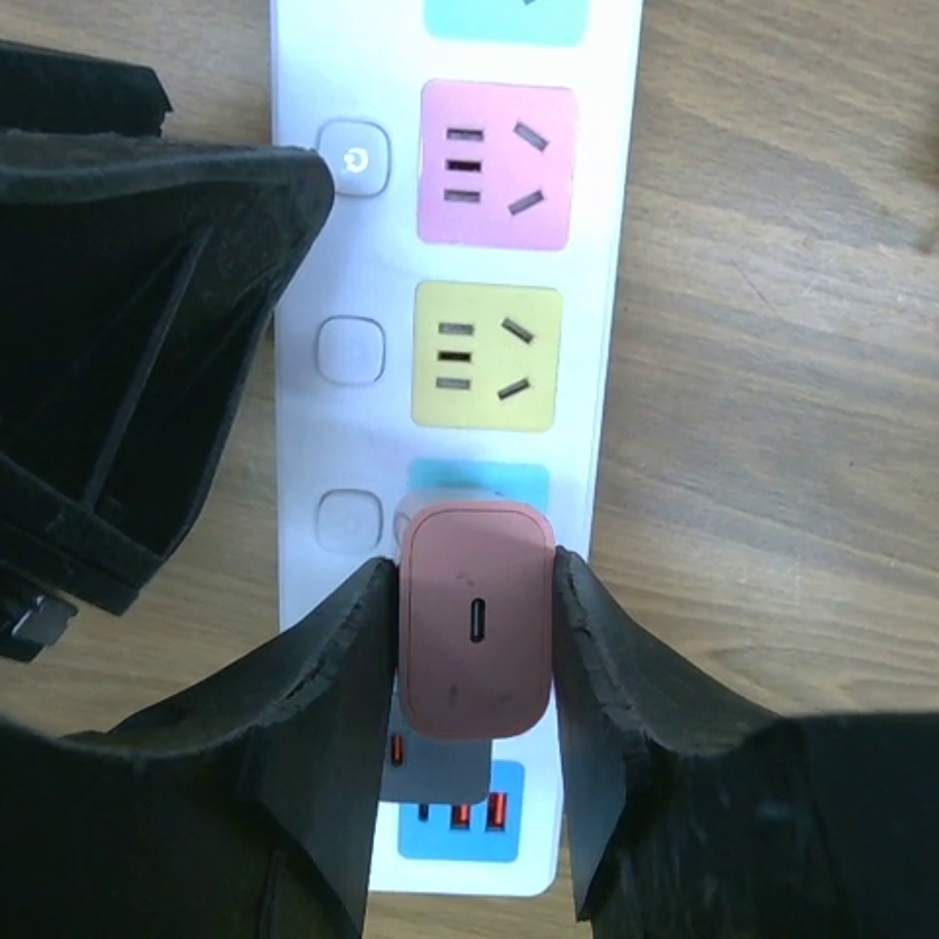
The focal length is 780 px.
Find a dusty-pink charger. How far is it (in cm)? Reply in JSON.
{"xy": [474, 558], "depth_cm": 13.8}
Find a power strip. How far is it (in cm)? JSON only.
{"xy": [445, 317], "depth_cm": 17.8}
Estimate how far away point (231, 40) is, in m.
0.19
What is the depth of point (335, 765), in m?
0.10
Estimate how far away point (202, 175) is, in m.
0.11
